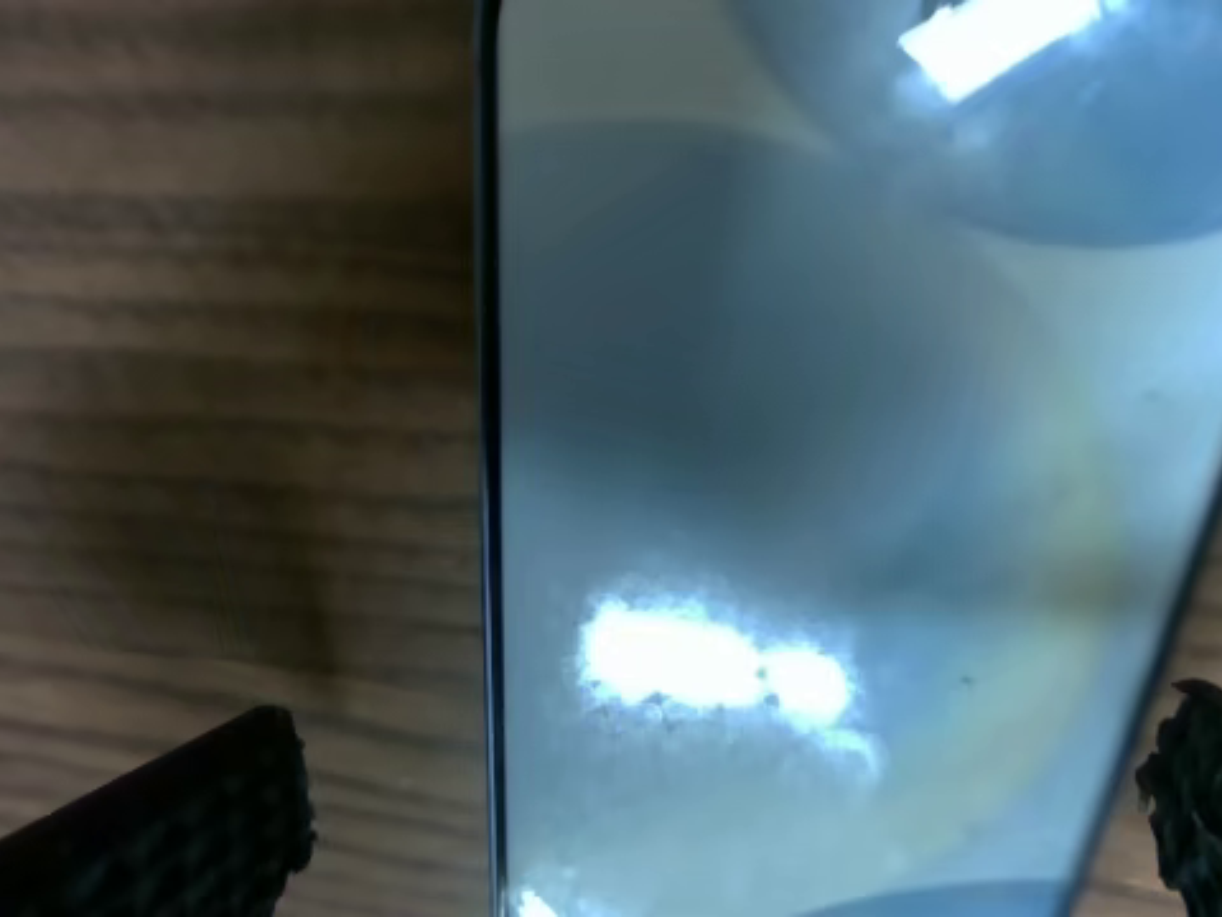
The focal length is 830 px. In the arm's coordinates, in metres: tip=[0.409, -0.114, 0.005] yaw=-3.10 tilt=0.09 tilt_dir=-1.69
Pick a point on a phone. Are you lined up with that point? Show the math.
Phone: pixel (897, 233)
Going straight down, the gripper lands at: (696, 713)
Error right in the picture ~ 0.019 m
Error up in the picture ~ 0.057 m
Picture right, in the arm's axes = (cos(yaw), sin(yaw)) = (cos(-3.10), sin(-3.10)) = (-0.999, -0.042)
Picture up, in the arm's axes = (-sin(yaw), cos(yaw)) = (0.042, -0.999)
Move = error right * picture right + error up * picture up = 0.019 * (-0.999, -0.042) + 0.057 * (0.042, -0.999) = (-0.017, -0.058) m
Target = tip + move = (0.409, -0.114) + (-0.017, -0.058) = (0.392, -0.172) m
Length of the move = sqrt((-0.017)**2 + (-0.058)**2) = 0.060 m
Lined up (within 0.02 m)? 0.060 >= 0.02, so no
